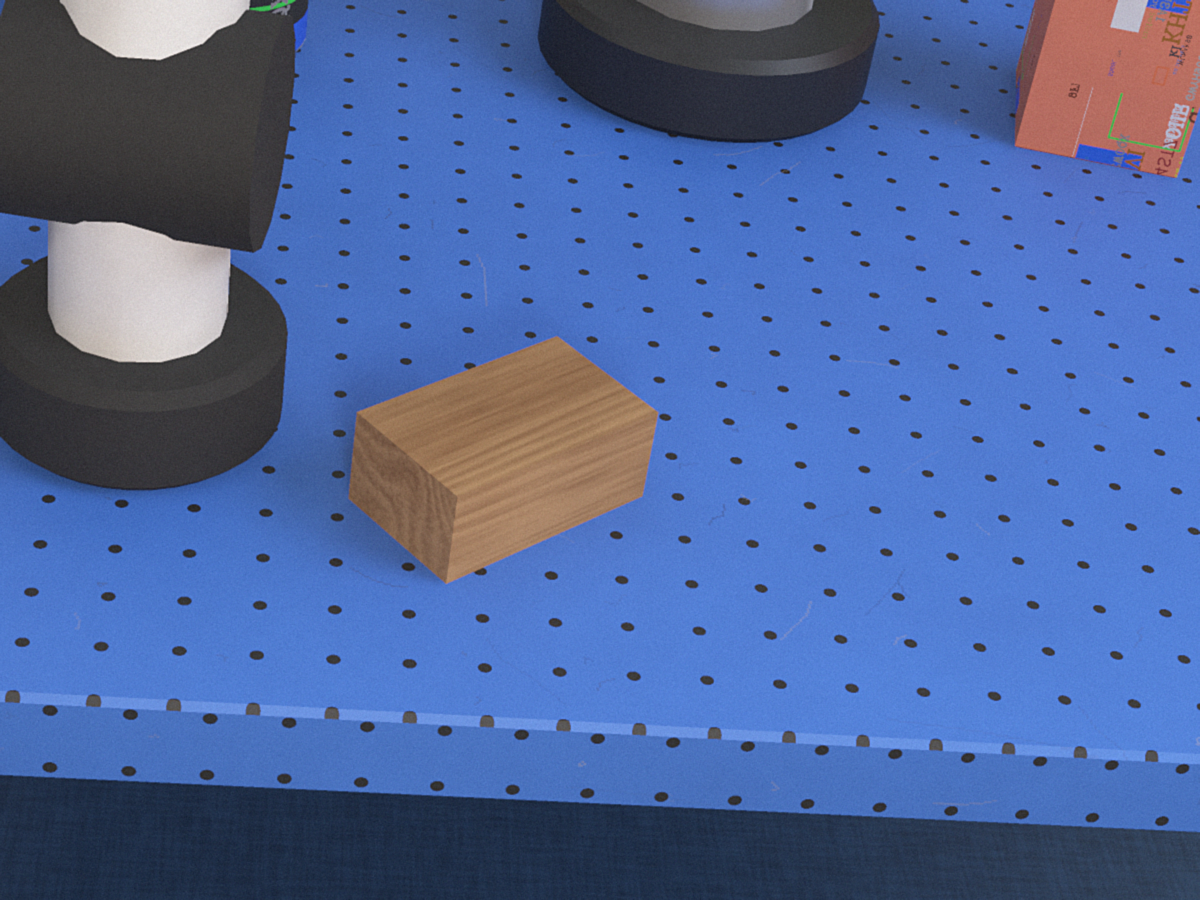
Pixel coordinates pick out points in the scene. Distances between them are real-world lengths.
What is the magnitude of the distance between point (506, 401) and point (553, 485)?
1.17 inches

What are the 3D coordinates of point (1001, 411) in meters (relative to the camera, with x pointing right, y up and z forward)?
(0.132, 0.013, 0.778)

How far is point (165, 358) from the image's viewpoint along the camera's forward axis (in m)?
0.675

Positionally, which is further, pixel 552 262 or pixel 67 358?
pixel 552 262

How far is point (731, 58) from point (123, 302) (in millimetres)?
302

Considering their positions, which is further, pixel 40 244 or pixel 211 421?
pixel 40 244

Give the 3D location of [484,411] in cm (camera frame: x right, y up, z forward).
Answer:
(-3.3, 1.1, 68.4)

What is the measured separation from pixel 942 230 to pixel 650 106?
0.119m

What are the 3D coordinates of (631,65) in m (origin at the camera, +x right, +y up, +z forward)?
(0.012, 0.143, 0.884)

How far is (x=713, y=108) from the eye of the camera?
0.886 metres

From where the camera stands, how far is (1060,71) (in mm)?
907

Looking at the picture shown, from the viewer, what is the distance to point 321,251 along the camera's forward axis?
798mm

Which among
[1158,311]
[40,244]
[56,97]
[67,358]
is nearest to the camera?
[56,97]

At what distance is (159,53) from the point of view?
0.623 metres

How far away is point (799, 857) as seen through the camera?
147.9 cm

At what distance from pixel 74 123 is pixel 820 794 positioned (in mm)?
269

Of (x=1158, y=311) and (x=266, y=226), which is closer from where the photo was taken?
(x=266, y=226)

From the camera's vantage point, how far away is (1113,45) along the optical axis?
898mm

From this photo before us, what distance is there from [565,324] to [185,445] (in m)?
0.158

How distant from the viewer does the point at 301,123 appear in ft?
2.841

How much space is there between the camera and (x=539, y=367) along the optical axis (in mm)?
705

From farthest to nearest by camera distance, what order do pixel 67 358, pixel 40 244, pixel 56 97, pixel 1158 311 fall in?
1. pixel 1158 311
2. pixel 40 244
3. pixel 67 358
4. pixel 56 97

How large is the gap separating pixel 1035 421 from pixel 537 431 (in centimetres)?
18.7
